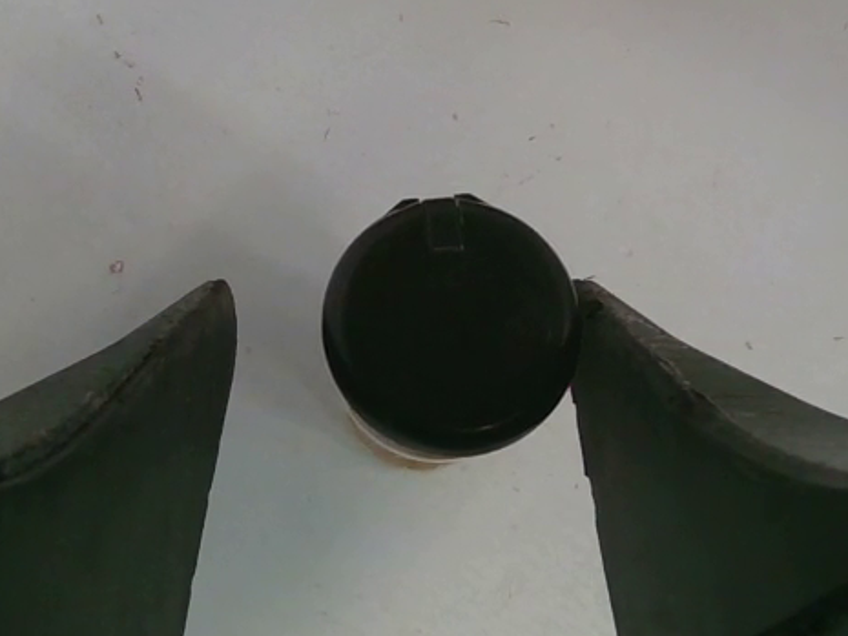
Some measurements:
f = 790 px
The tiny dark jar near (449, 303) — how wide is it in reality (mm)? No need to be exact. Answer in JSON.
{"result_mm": 40}

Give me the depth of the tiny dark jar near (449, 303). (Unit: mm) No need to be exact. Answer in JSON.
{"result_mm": 122}

